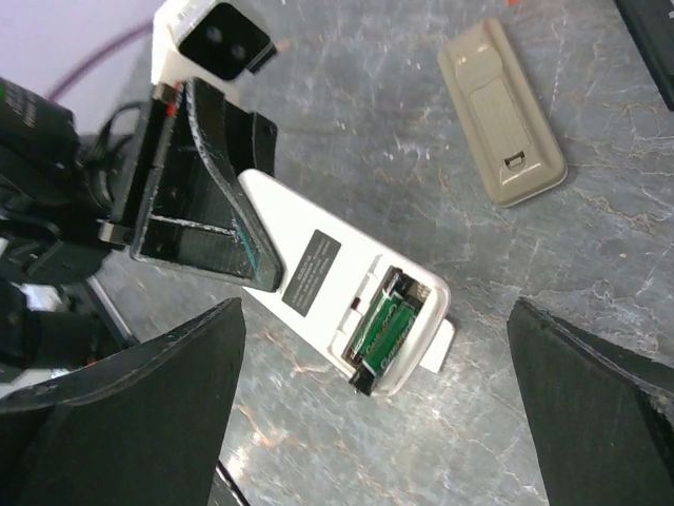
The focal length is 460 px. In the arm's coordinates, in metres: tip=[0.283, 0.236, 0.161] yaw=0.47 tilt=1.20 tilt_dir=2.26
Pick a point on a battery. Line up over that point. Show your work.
Battery: pixel (384, 347)
Where the gripper would land: (418, 315)
Error right in the picture ≈ -0.014 m
Error up in the picture ≈ -0.012 m
Picture right, in the arm's axes = (cos(yaw), sin(yaw)) = (cos(0.47), sin(0.47)) = (0.892, 0.453)
Picture up, in the arm's axes = (-sin(yaw), cos(yaw)) = (-0.453, 0.892)
Move = error right · picture right + error up · picture up = -0.014 · (0.892, 0.453) + (-0.012) · (-0.453, 0.892) = (-0.007, -0.017) m
New position = tip + move = (0.283, 0.236) + (-0.007, -0.017) = (0.276, 0.219) m
Distance to move = √((-0.007)² + (-0.017)²) = 0.018 m
Lined up to begin with (within 0.02 m)? 0.018 < 0.02, so yes
